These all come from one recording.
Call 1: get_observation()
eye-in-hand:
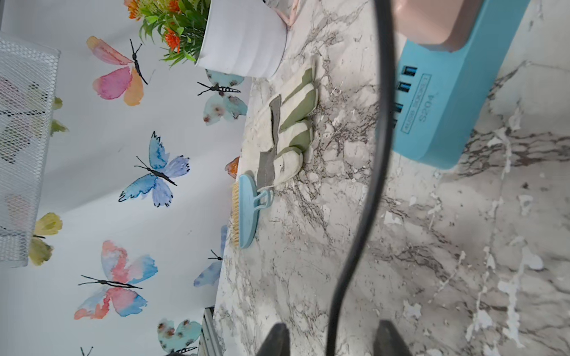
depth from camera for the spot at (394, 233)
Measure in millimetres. 202
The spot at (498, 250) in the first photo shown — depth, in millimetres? 135
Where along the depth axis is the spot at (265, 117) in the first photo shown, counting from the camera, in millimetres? 462
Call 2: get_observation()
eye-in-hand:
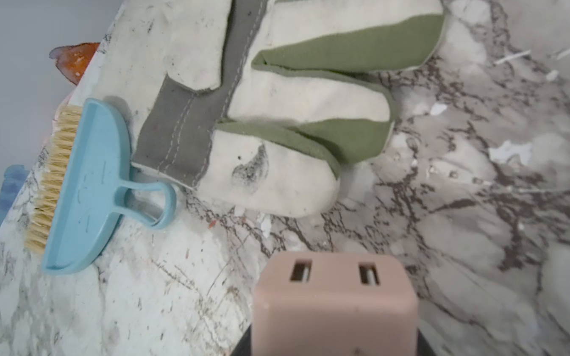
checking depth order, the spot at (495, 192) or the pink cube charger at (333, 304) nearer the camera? pink cube charger at (333, 304)
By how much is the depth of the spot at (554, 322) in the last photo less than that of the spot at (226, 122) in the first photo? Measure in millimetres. 584
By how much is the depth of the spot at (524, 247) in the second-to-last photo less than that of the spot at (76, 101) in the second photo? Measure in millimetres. 165
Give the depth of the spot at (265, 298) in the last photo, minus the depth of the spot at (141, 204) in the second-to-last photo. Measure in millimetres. -552
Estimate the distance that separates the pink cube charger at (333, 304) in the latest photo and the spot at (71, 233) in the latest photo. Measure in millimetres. 219
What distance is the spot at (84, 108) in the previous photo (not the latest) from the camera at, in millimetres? 566
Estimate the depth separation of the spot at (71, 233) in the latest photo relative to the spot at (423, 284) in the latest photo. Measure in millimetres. 124
